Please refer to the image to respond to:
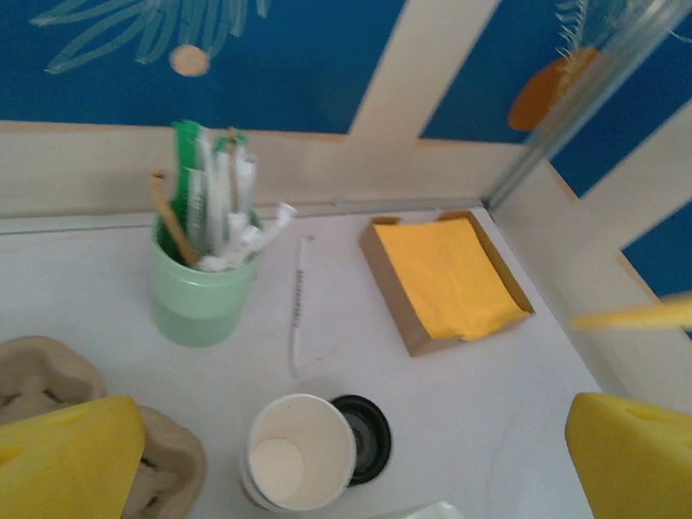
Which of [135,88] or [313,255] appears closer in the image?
[135,88]

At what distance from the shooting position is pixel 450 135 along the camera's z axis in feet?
2.30

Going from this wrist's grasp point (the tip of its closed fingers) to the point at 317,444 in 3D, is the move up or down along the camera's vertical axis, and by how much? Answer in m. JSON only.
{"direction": "down", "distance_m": 0.143}

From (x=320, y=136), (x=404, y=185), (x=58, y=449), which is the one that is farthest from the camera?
(x=404, y=185)

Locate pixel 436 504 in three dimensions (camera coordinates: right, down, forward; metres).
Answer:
(0.047, 0.129, 0.221)

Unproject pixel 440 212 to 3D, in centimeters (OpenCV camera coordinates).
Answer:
(17.1, -8.4, 77.7)

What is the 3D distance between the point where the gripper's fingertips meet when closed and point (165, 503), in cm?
32.7

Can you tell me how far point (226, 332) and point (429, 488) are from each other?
298 mm

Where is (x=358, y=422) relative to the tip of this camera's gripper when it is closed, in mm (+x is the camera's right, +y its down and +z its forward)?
(12, 148, 381)

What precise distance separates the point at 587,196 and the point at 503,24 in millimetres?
349

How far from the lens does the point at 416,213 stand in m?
0.76

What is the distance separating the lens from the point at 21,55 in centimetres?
38.6

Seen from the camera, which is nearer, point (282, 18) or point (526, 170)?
point (282, 18)

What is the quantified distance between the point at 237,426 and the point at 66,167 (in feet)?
1.18

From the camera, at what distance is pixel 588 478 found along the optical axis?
0.286 ft

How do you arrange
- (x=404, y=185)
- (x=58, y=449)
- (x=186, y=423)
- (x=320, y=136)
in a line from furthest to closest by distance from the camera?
(x=404, y=185)
(x=320, y=136)
(x=186, y=423)
(x=58, y=449)

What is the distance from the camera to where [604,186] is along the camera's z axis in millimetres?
711

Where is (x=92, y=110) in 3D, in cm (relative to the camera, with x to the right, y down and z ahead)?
(-27.3, -15.9, 45.3)

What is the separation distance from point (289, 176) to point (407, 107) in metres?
0.20

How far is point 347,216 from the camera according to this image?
70.4 cm

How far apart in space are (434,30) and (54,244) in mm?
530

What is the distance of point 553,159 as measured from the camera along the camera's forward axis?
2.584 feet

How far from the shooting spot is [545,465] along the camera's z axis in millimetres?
560

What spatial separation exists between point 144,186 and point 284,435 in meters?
0.37

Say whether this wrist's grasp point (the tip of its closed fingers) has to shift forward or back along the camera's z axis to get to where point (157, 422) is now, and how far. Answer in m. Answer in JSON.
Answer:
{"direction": "forward", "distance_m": 0.270}

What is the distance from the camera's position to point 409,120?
63.9cm

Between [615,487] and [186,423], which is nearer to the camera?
[615,487]
